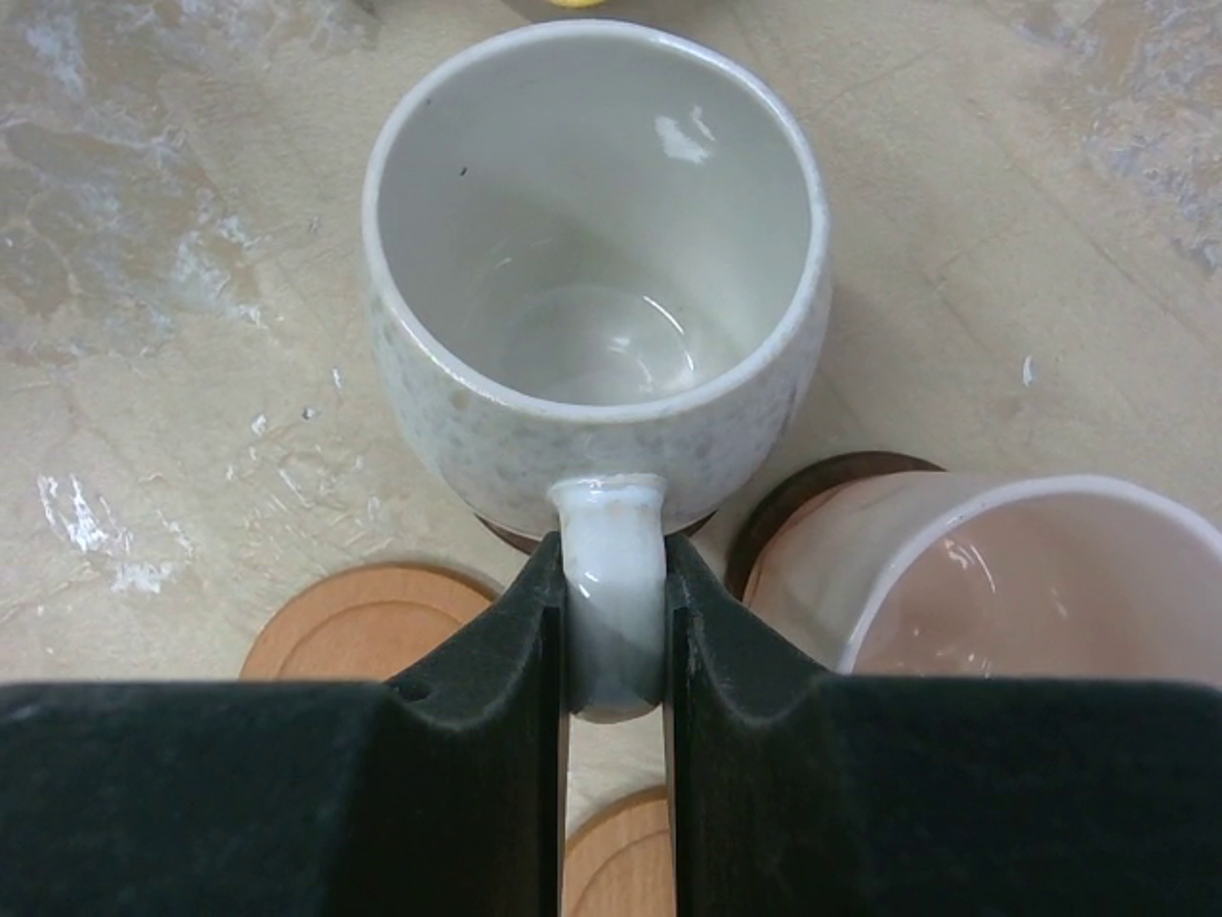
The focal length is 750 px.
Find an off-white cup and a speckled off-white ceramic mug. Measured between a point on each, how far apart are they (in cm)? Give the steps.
Off-white cup: pixel (1083, 574), depth ≈ 17.2 cm
Speckled off-white ceramic mug: pixel (596, 218), depth ≈ 16.6 cm
Gap across the image ≈ 13.8 cm
Depth gap = 17.2 − 16.6 = 0.6 cm
Total distance = √(gap across the image² + depth gap²) = √(13.8² + 0.6²) = 13.8 cm
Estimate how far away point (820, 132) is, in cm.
22.3
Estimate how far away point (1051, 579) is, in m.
0.188
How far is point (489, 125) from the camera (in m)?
0.141
